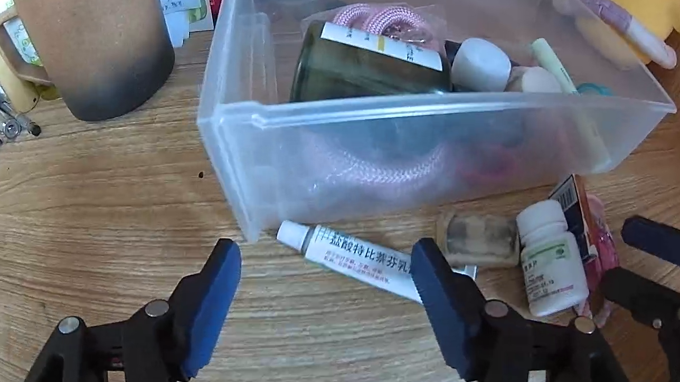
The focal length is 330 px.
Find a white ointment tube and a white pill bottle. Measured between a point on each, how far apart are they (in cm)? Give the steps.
White ointment tube: at (357, 256), depth ~ 12.2 cm
White pill bottle: at (550, 264), depth ~ 10.7 cm
Gap across the image ~ 8.2 cm
Depth gap = 12.2 - 10.7 = 1.5 cm
Distance = sqrt(gap across the image**2 + depth gap**2) = sqrt(8.2**2 + 1.5**2) = 8.3 cm
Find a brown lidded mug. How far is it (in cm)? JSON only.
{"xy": [88, 16], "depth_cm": 11.7}
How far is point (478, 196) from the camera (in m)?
0.150
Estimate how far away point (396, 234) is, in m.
0.142
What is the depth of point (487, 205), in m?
0.152
